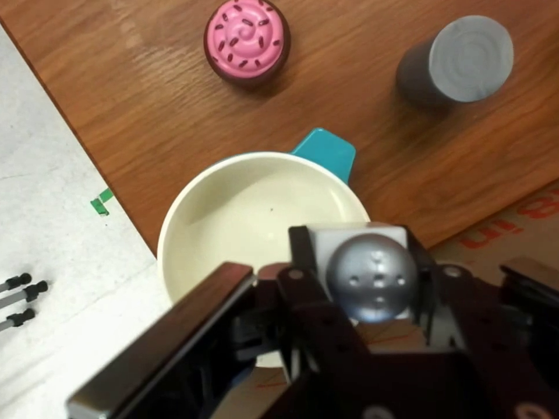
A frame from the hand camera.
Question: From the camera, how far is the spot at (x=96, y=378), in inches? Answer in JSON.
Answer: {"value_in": 3.3}

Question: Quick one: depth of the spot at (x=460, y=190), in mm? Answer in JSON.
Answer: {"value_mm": 287}

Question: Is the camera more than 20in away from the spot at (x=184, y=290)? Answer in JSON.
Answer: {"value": false}

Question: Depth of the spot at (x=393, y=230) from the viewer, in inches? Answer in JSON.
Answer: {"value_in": 6.0}

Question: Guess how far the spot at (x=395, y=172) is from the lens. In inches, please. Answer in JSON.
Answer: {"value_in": 11.3}

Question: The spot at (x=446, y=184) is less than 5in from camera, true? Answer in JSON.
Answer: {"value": false}

